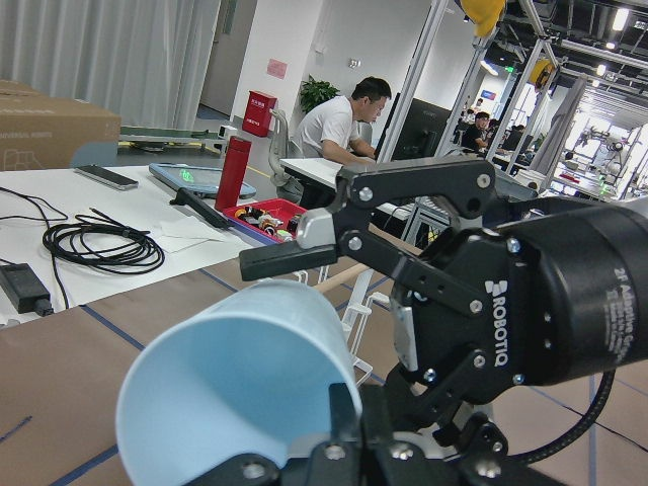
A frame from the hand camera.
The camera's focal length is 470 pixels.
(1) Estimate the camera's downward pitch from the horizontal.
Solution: 21 deg
